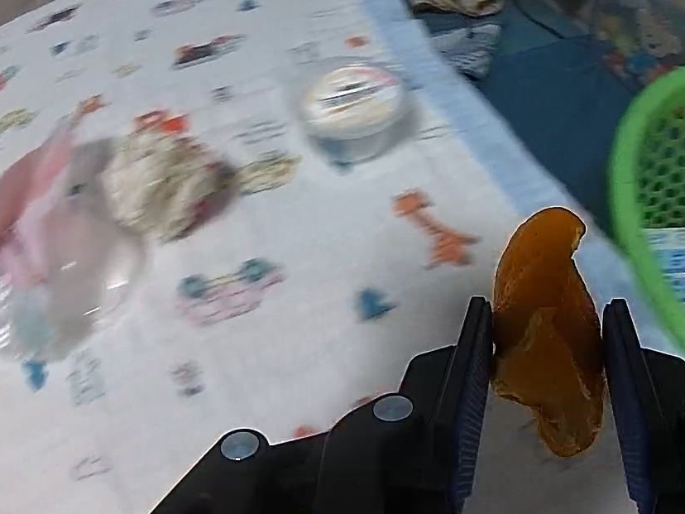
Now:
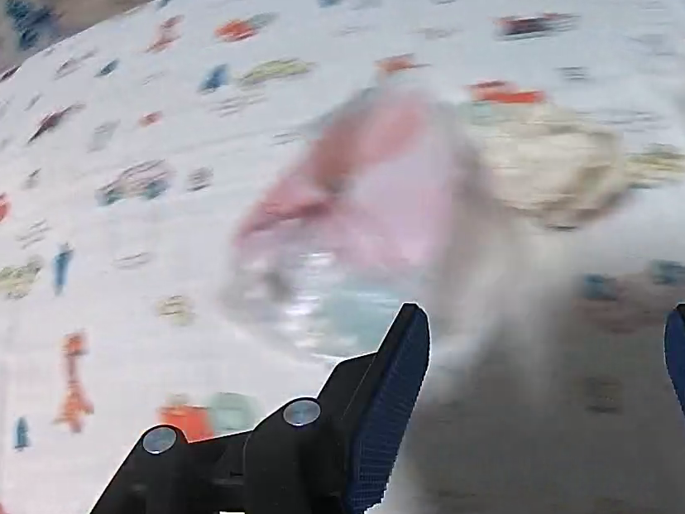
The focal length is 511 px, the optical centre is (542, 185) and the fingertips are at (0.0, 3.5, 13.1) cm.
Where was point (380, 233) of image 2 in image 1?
[26, 257]
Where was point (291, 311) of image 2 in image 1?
out of view
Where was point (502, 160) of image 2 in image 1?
[115, 185]
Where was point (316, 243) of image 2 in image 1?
out of view
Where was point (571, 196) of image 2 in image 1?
[153, 210]
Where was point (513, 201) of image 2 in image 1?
[123, 220]
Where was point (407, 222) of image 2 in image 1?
[39, 246]
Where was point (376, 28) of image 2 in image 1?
[85, 71]
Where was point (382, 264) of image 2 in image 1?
[27, 282]
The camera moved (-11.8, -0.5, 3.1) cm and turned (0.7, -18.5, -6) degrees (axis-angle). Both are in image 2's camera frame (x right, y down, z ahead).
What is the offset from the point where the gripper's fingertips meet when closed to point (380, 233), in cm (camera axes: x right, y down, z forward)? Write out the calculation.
In image 1: (26, 257)
Lens distortion: too large to triangulate
Estimated depth ~ 16.3 cm
Right of the camera ~ -5.4 cm
Down from the camera ~ 1.6 cm
Offset = (right, down, depth) - fingertips = (-5.4, 1.6, 16.3) - (0.0, 3.5, 13.1) = (-5.4, -1.9, 3.2) cm
Between the fingers? no
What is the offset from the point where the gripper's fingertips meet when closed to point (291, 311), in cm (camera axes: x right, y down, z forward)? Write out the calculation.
In image 1: out of view, so can't triangulate
Estimated depth ~ 16.6 cm
Right of the camera ~ -9.1 cm
Down from the camera ~ 4.6 cm
Offset = (right, down, depth) - fingertips = (-9.1, 4.6, 16.6) - (0.0, 3.5, 13.1) = (-9.1, 1.1, 3.5) cm
Between the fingers? no
